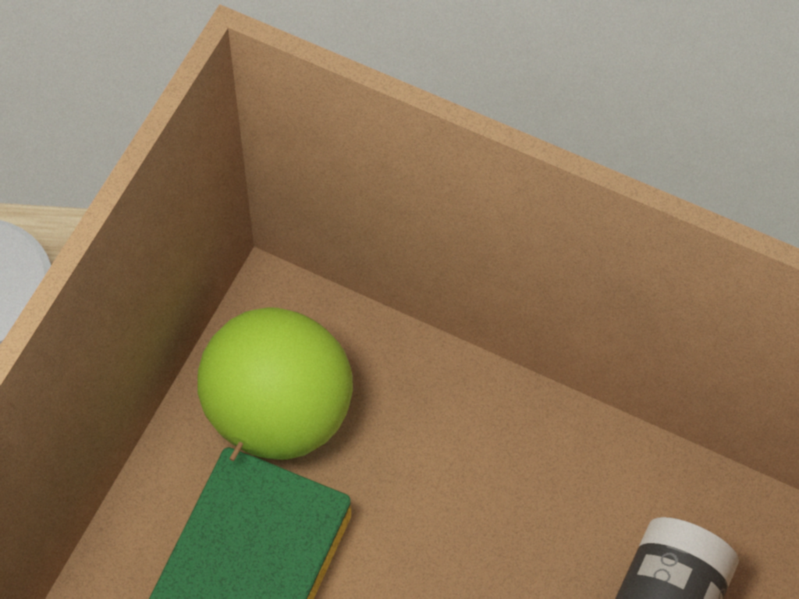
The range from the camera to the point at 187,477 is 102.2 centimetres.
Between the point at 391,72 and the point at 488,473, the distance is 59.8 centimetres.
Given the point at 40,441 and the point at 378,487, the farther one from the lens is the point at 378,487.
The point at 391,72 has a depth from the camera of 155.3 centimetres.
Of the point at 93,236 and the point at 532,542, the shallower in depth is the point at 93,236.
The vector from the point at 93,236 to the point at 187,477 has a length of 22.0 centimetres.
Straight-line distance, the point at 378,487 to the point at 532,542: 8.6 centimetres.
